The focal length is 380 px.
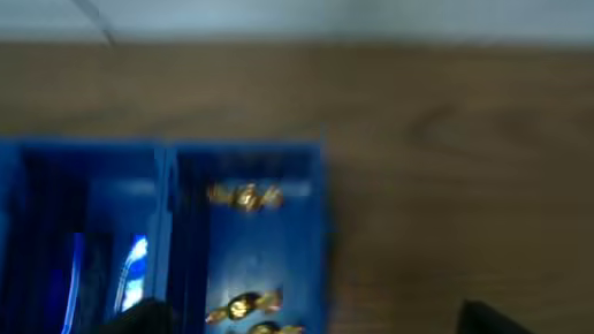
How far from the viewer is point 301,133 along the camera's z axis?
331 millimetres

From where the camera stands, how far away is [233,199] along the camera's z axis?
12.14 inches

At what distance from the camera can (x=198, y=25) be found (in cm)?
31.0

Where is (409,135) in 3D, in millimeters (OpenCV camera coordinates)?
(99, -28, 328)

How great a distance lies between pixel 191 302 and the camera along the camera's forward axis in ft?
0.859

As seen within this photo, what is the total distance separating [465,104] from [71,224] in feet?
1.116

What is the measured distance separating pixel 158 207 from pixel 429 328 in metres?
0.223

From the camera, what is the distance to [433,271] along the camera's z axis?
0.979 ft

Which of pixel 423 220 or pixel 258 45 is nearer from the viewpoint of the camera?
pixel 423 220

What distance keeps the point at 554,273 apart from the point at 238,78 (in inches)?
12.51

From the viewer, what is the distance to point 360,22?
0.303 metres

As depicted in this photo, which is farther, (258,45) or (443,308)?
(258,45)

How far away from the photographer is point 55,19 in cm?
30.5

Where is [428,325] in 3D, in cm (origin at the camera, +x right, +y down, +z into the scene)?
(10.5, 12.6, 28.8)

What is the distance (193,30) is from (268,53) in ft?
0.225

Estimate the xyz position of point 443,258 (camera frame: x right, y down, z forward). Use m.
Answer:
(0.121, 0.076, 0.301)

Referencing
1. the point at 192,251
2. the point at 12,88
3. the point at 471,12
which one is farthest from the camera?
the point at 12,88

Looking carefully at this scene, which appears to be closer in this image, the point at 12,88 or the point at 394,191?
the point at 394,191

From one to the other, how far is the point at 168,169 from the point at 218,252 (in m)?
0.093

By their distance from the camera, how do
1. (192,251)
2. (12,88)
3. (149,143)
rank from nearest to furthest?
(149,143) → (192,251) → (12,88)

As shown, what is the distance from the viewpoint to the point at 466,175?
1.043 ft

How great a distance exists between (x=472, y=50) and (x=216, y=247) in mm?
289

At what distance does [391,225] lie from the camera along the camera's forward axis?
30.9 centimetres
